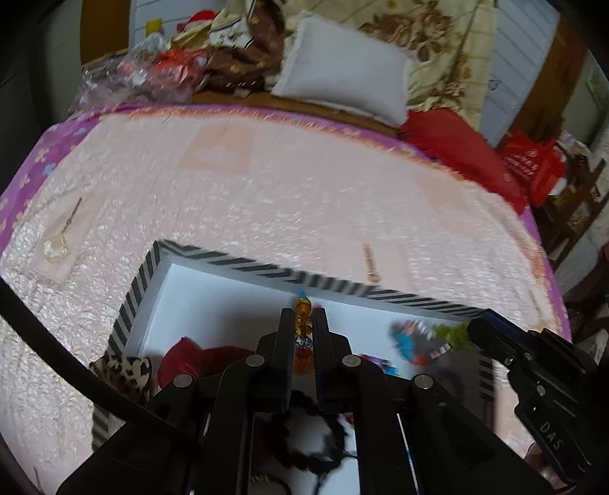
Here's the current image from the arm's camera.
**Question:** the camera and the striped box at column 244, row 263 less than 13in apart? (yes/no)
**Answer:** Yes.

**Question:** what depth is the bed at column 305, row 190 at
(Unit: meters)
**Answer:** 0.280m or so.

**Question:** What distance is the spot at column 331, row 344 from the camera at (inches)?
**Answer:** I'd estimate 3.5in.

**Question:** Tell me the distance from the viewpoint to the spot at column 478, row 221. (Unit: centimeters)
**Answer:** The spot at column 478, row 221 sits about 33.6cm away.

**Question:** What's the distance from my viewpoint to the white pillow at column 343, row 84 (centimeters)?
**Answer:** Maybe 51.7cm.

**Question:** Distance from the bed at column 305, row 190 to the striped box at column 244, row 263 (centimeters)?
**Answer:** 14.5cm or so.

